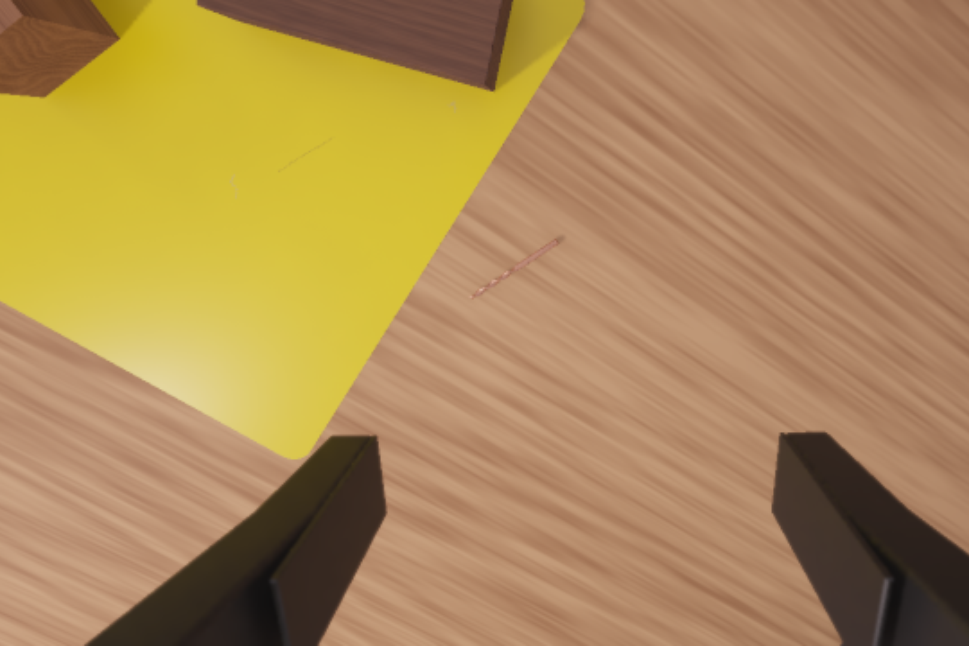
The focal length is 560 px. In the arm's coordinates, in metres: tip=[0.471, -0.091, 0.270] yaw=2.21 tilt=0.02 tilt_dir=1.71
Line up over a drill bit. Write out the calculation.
Drill bit: at (519, 266)
Going straight down, the gripper lands at: (570, 272)
Gap right in the image: about -0.025 m
Gap up in the image: about 0.003 m
Image right, in the arm's axes = (cos(yaw), sin(yaw)) = (cos(2.21), sin(2.21)) = (-0.597, 0.803)
Image up, in the arm's axes = (-sin(yaw), cos(yaw)) = (-0.803, -0.597)
Move = gap right * image right + gap up * image up = -0.025 * (-0.597, 0.803) + 0.003 * (-0.803, -0.597) = (0.013, -0.022) m
Target = tip + move = (0.471, -0.091) + (0.013, -0.022) = (0.484, -0.113) m
Distance to move = sqrt(0.013^2 + (-0.022)^2) = 0.026 m
Already lined up (within 0.02 m)? 0.026 >= 0.02, so no
